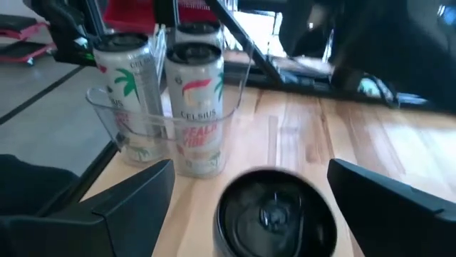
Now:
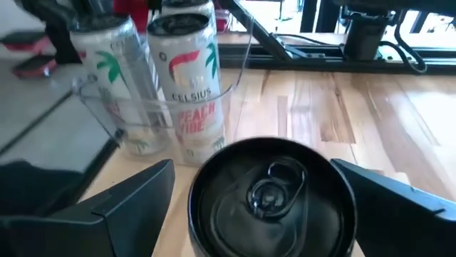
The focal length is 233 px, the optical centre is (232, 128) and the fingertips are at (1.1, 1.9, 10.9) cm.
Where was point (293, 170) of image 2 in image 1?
[293, 197]
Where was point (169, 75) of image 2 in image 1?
[181, 96]
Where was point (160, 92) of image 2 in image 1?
[169, 109]
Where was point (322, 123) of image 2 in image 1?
[308, 145]
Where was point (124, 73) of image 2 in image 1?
[138, 89]
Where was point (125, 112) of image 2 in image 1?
[133, 123]
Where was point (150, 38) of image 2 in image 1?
[168, 63]
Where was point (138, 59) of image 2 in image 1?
[151, 77]
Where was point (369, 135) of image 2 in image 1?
[348, 159]
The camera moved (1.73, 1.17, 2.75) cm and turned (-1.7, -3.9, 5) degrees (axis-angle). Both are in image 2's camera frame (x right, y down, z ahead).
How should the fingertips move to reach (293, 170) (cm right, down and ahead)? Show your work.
In image 1: (293, 197)
Lens distortion: small
Corrected for the turn = (293, 197) rotated by (1.7, 3.9, -5) degrees = (315, 185)
Disparity in x = 315 - 293 = 22 px
Pixels from centre = 315 - 232 = 83 px
Depth = (focal length * move right - pixels from centre * move ahead) / disparity = (233 * 1.73 - 83 * 2.75) / 22 = (403.09 - 228.25) / 22 = 174.84 / 22 = 7.9 cm
Right of the camera = (x - centre x) * depth / focal length = (293 - 232) * 7.9 / 233 = 2.1 cm
Down from the camera = (y - centre y) * depth / focal length = (170 - 128) * 7.9 / 233 = 1.4 cm
Offset = (right, down, depth) - fingertips = (2.1, 1.4, 7.9) - (1.1, 1.9, 10.9) = (1.0, -0.5, -3.0) cm
Between the fingers? maybe
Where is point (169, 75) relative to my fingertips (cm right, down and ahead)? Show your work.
In image 1: (181, 96)
Lens distortion: small
Corrected for the turn = (181, 96) rotated by (1.7, 3.9, -5) degrees = (194, 93)
Disparity in x = 194 - 169 = 25 px
Pixels from centre = 194 - 232 = -38 px
Depth = (focal length * move right - pixels from centre * move ahead) / disparity = (233 * 1.73 - (-38) * 2.75) / 25 = (403.09 - (-104.5)) / 25 = 507.59 / 25 = 20.3 cm
Right of the camera = (x - centre x) * depth / focal length = (169 - 232) * 20.3 / 233 = -5.5 cm
Down from the camera = (y - centre y) * depth / focal length = (75 - 128) * 20.3 / 233 = -4.6 cm
Offset = (right, down, depth) - fingertips = (-5.5, -4.6, 20.3) - (1.1, 1.9, 10.9) = (-6.6, -6.5, 9.4) cm
Between the fingers? no
